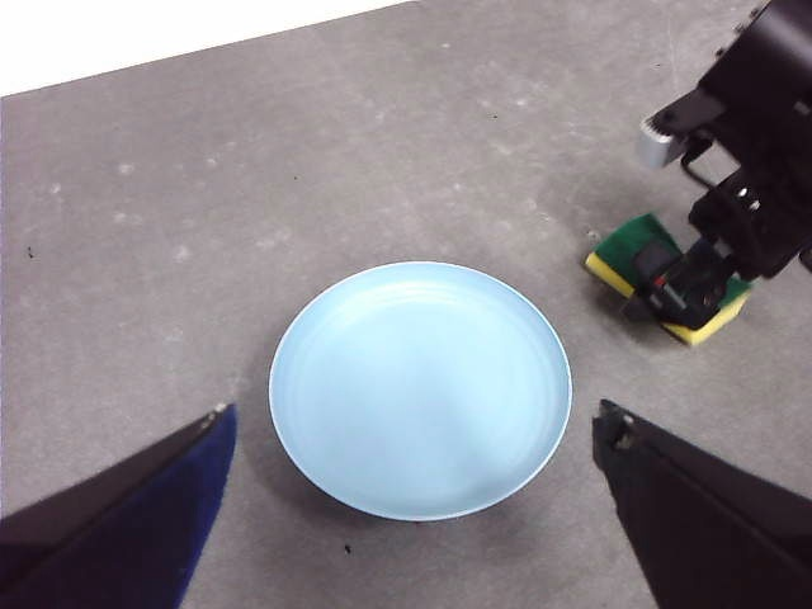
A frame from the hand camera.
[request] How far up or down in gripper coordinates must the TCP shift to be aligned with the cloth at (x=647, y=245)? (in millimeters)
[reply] down by 30 millimeters
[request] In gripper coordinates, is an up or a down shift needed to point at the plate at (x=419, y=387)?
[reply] down
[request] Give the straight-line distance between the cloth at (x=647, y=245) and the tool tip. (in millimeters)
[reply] around 324 millimeters
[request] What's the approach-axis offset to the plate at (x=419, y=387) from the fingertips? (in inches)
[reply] around 9.5 inches
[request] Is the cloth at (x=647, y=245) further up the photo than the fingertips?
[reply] yes
